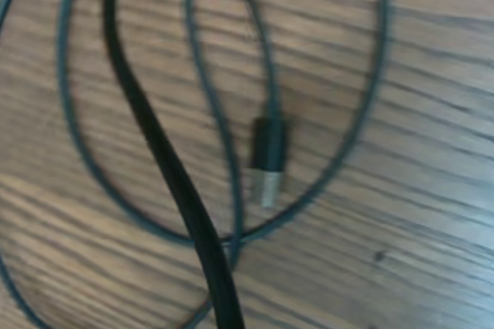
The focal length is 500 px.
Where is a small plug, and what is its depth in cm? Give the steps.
Position in the image: (269, 144)
Edge pixels: (265, 207), (271, 120)
Span in pixels = √((271 − 265)² + (207 − 120)²) = 87 px
Physical span ≈ 3.2 cm
Distance = focal length × physical span / span in pixels = 500 × 3.2 / 87 = 18.4 cm
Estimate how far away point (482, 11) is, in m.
0.163
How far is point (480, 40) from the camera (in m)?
0.164
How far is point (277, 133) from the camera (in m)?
0.179
